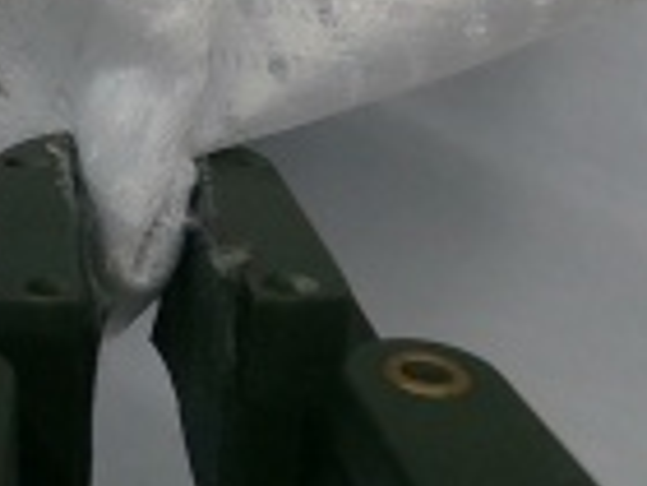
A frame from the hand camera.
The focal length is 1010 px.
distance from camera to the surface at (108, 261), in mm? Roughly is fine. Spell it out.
ninety-four millimetres
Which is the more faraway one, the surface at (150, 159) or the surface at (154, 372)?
the surface at (154, 372)
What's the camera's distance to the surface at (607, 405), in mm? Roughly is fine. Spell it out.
one hundred forty-five millimetres
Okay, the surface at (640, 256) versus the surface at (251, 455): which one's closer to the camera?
the surface at (251, 455)
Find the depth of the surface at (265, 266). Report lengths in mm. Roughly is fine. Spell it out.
eighty-one millimetres
